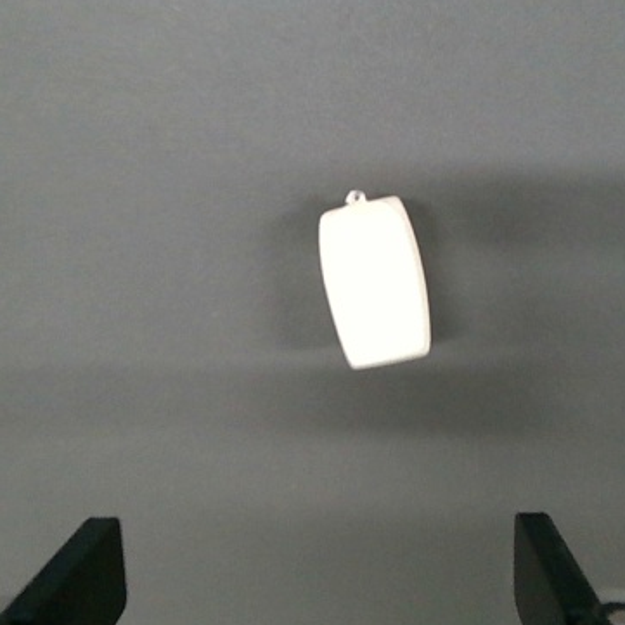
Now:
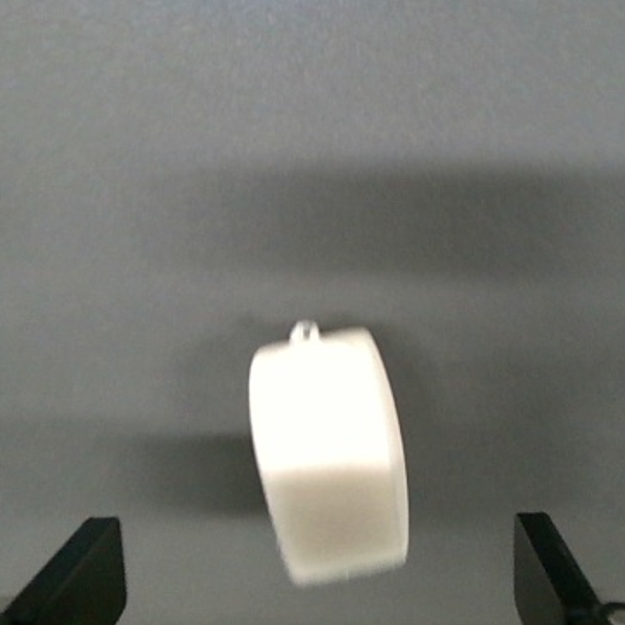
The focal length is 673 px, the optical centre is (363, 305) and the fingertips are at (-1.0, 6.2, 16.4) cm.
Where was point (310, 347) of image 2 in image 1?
[360, 205]
